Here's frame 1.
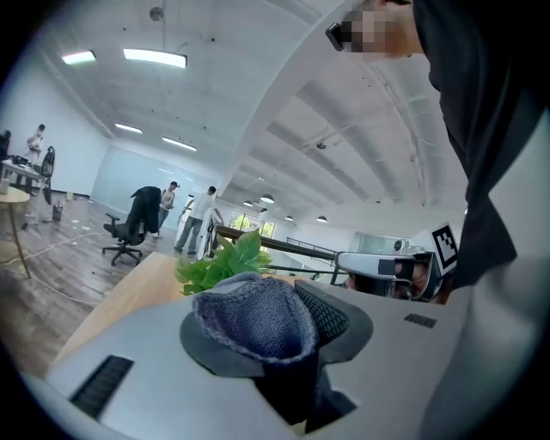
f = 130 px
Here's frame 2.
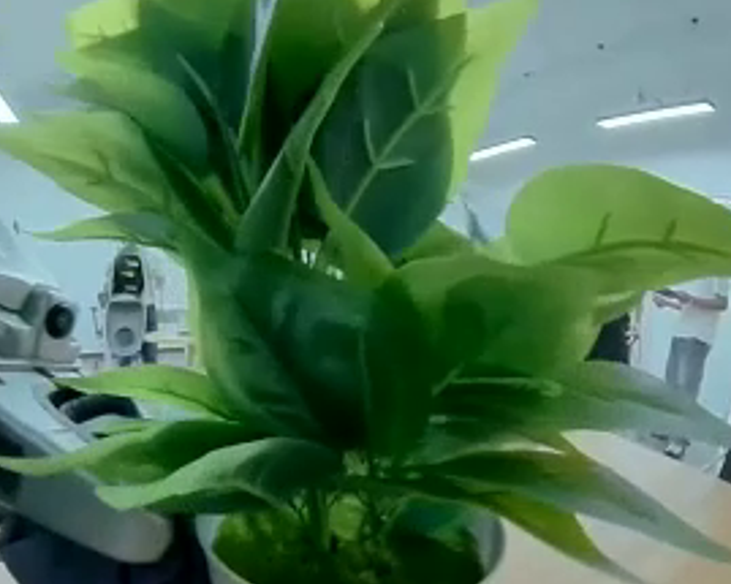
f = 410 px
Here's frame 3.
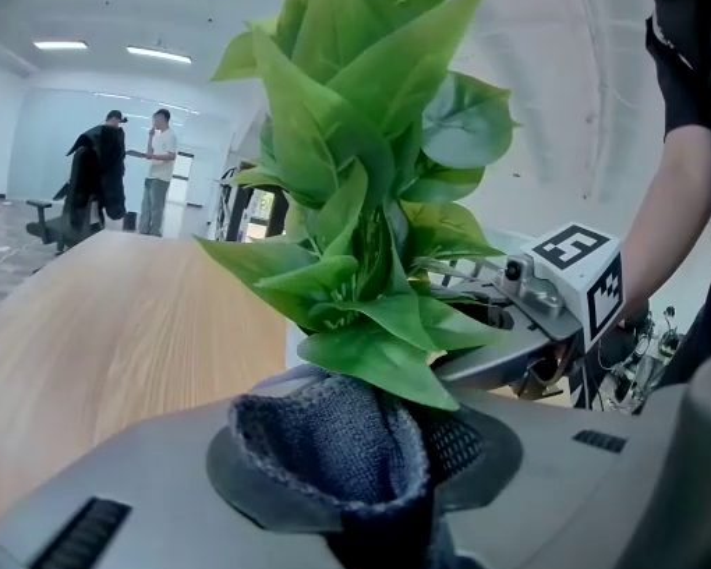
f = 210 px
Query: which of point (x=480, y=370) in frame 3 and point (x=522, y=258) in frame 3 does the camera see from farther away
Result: Point (x=522, y=258) in frame 3
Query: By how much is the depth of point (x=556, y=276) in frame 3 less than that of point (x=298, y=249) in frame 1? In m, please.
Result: 1.19 m
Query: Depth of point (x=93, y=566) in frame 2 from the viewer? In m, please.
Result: ~0.10 m
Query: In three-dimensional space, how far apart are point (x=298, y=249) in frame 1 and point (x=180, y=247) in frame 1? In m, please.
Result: ~2.93 m
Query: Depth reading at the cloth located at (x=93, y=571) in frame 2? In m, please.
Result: ~0.10 m
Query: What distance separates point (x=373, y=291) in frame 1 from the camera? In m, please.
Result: ~0.15 m
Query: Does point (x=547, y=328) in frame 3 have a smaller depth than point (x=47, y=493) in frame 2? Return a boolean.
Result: False
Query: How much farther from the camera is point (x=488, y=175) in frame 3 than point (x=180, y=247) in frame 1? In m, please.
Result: 1.87 m
